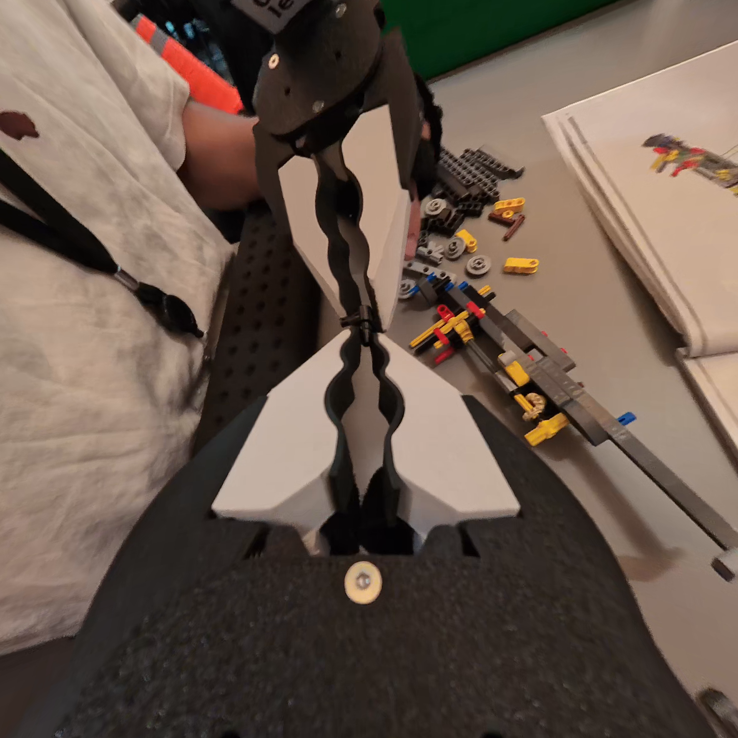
<question>Is the point at (510, 83) or the point at (153, 71) the nearer one?</question>
<answer>the point at (153, 71)</answer>
<question>If I drew a straight line from the point at (413, 284) to the point at (630, 501), how long would it be?</question>
<answer>20.1 centimeters</answer>
<question>What distance separates the point at (630, 501) from the camera?</question>
<answer>16.8 centimeters</answer>
<question>What's the distance from my viewpoint to the point at (140, 318)?</question>
<answer>21.4 centimeters</answer>
<question>What's the depth of the point at (413, 284) in this frame?</question>
<answer>26.3 centimeters</answer>
<question>How far into the scene is the point at (671, 573), counting from the camera?</question>
<answer>15.2 centimeters</answer>
